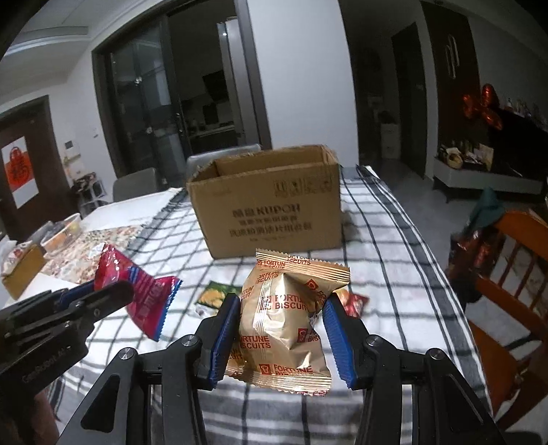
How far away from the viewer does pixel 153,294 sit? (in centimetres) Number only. 14.8
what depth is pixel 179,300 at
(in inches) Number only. 12.7
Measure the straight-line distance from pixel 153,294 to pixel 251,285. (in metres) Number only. 0.088
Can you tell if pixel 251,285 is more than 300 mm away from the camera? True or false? false
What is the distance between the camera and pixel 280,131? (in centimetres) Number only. 144.4
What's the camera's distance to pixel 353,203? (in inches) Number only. 19.9
